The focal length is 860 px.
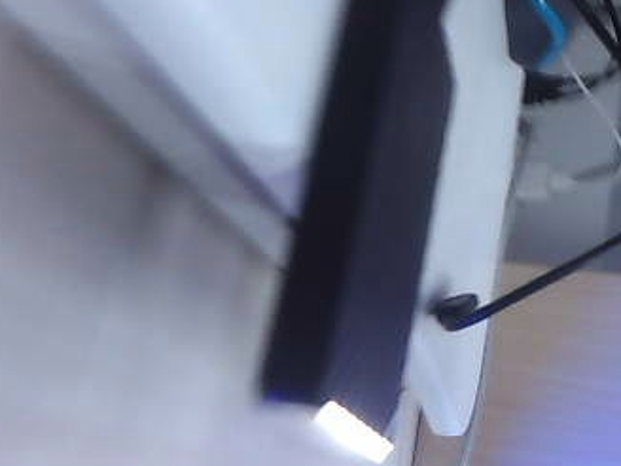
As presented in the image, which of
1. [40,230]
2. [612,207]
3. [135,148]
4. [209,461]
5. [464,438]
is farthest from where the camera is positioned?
[612,207]

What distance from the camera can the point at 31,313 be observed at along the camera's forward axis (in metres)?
0.20

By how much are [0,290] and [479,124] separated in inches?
11.88

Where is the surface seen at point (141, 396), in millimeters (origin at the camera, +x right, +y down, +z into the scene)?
(-48, 47, 250)

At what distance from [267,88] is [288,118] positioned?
0.01 metres

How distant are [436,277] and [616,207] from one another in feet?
1.92

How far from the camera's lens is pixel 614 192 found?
876mm

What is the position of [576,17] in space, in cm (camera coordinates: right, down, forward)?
(15.1, -12.2, 48.3)

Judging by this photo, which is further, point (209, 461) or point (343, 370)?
point (209, 461)

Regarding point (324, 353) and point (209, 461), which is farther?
point (209, 461)

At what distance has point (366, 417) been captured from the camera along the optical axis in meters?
0.20

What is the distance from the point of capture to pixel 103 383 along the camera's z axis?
9.05 inches

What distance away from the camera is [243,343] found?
0.32 meters

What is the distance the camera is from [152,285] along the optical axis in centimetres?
24.9

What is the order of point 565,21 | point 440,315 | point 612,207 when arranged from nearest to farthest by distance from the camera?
point 440,315
point 565,21
point 612,207

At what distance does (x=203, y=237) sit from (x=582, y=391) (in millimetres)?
451

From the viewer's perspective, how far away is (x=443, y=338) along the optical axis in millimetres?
398

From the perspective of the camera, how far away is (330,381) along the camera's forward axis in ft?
0.57

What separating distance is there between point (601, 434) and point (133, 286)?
488mm

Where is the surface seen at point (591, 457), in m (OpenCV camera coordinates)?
(0.210, 0.168, 0.621)

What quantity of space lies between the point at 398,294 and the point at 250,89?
0.255ft

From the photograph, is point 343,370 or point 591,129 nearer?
point 343,370

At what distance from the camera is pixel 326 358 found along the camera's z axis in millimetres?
173
